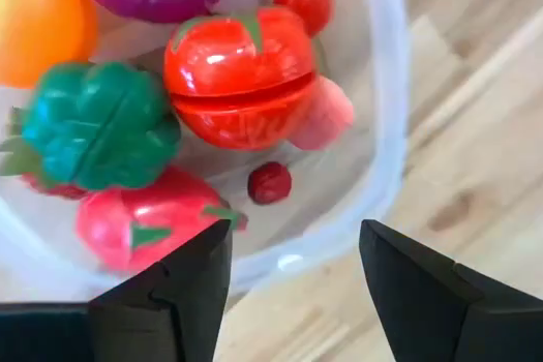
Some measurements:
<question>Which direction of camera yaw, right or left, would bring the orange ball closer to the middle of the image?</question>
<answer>left</answer>
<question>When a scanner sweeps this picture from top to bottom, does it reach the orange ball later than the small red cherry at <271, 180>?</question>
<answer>no</answer>
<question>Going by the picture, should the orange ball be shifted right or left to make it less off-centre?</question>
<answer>right</answer>
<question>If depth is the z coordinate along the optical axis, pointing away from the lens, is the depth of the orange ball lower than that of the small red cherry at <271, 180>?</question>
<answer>yes</answer>
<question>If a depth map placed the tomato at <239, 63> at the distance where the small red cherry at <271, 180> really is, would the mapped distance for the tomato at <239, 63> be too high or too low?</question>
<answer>too high</answer>
